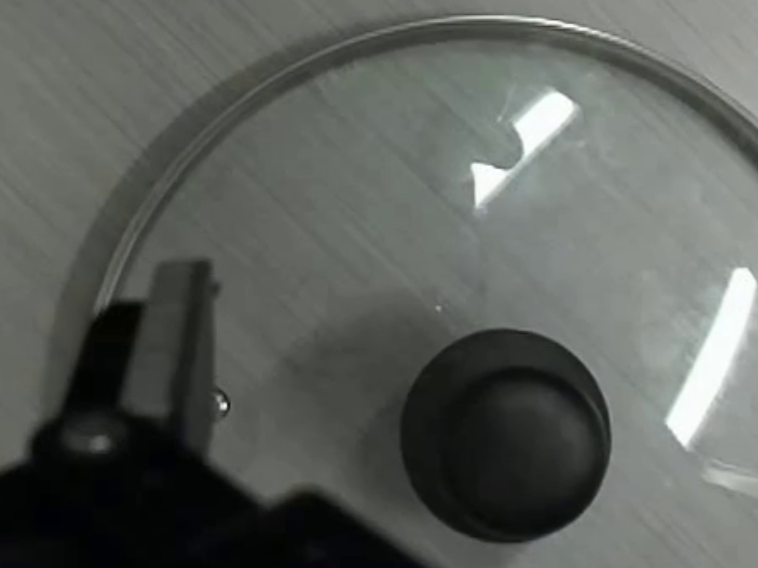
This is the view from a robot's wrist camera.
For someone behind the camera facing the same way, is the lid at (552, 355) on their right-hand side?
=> yes
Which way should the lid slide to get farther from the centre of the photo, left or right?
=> right
